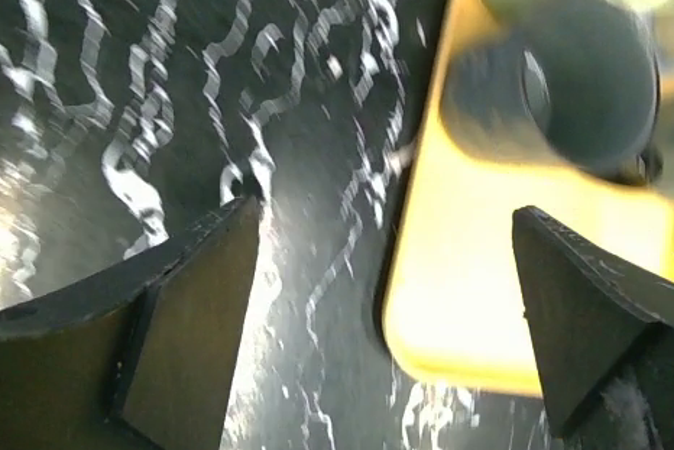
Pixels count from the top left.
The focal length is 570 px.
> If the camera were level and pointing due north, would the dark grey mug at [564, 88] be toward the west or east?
East.
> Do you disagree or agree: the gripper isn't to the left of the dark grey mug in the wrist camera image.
Disagree.
